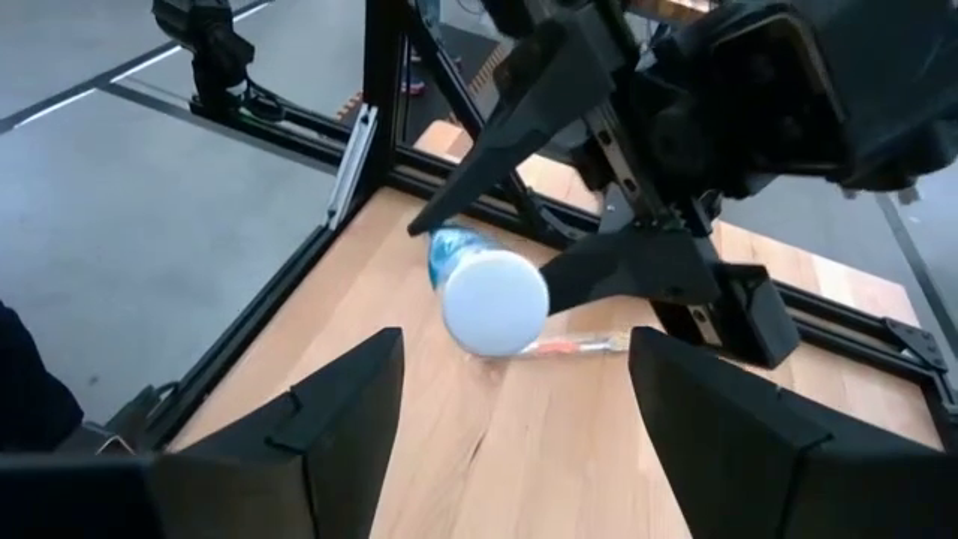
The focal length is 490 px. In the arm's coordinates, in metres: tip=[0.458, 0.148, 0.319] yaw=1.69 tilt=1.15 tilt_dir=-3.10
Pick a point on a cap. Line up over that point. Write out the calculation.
Cap: pixel (497, 304)
Where the gripper would land: (523, 348)
Error right in the picture ≈ -0.009 m
Error up in the picture ≈ 0.001 m
Picture right, in the arm's axes = (cos(yaw), sin(yaw)) = (cos(1.69), sin(1.69)) = (-0.119, 0.993)
Picture up, in the arm's axes = (-sin(yaw), cos(yaw)) = (-0.993, -0.119)
Move = error right * picture right + error up * picture up = -0.009 * (-0.119, 0.993) + 0.001 * (-0.993, -0.119) = (0.000, -0.009) m
Goal = tip + move = (0.458, 0.148) + (0.000, -0.009) = (0.458, 0.139) m
Distance to move = sqrt(0.000^2 + (-0.009)^2) = 0.009 m
Lined up before the move (within 0.02 m)? 0.009 < 0.02, so yes
